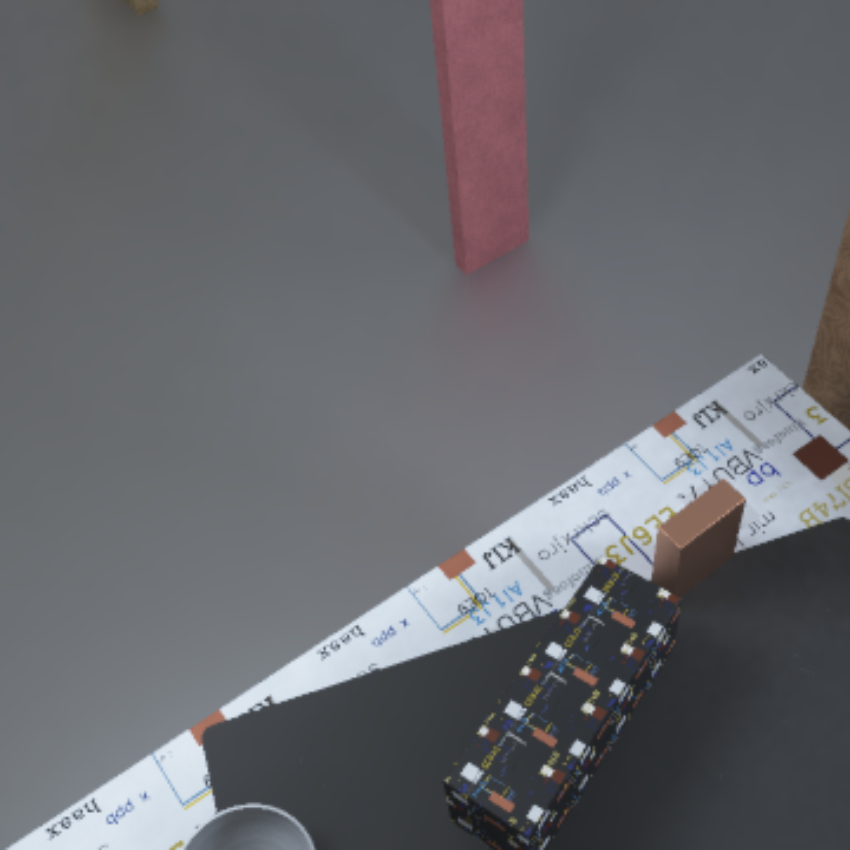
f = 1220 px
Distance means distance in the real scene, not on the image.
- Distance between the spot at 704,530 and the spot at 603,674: 154 mm
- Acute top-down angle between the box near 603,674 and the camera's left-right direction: 54°
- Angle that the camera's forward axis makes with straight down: 37°
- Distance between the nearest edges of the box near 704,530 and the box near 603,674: 36 mm
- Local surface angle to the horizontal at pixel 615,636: 0°
